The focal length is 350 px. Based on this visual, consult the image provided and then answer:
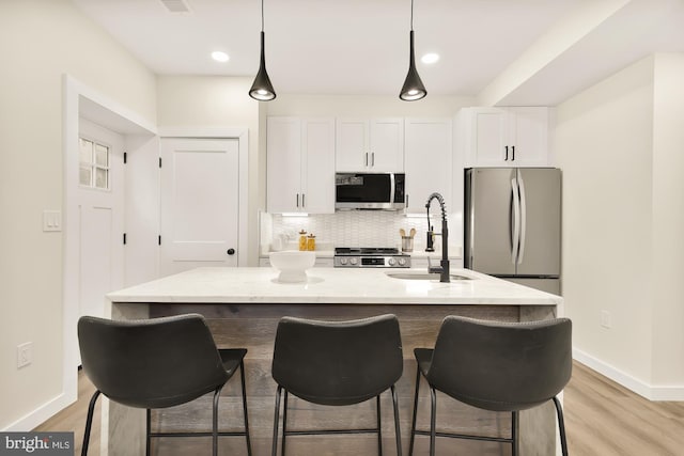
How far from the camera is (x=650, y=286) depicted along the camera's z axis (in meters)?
2.55

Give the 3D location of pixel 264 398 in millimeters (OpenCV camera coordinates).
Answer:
(-366, 809, 1675)

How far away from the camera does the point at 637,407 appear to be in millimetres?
2389

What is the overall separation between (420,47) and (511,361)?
2.63m

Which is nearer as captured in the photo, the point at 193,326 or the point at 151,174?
the point at 193,326

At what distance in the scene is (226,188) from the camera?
3.57 meters

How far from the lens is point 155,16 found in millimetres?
2553

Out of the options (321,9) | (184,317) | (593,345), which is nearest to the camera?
(184,317)

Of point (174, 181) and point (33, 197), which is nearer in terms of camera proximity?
point (33, 197)

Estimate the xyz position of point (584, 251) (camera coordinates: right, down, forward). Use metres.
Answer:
(2.18, 0.21, 3.19)

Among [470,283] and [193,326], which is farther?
[470,283]

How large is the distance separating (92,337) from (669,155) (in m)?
3.57

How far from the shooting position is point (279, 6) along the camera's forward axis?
2.42 meters

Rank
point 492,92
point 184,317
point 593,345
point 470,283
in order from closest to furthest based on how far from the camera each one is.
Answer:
point 184,317, point 470,283, point 593,345, point 492,92

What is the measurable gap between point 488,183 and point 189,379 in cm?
314

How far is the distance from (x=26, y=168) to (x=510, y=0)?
3.17 m

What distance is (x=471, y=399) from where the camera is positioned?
125cm

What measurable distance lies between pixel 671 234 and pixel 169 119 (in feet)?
14.3

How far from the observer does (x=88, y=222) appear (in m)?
2.95

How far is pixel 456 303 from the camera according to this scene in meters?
1.44

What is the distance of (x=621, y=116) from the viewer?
279 cm

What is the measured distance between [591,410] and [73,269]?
3.58m

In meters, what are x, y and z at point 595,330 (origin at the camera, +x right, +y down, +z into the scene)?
(2.19, 0.88, 3.05)
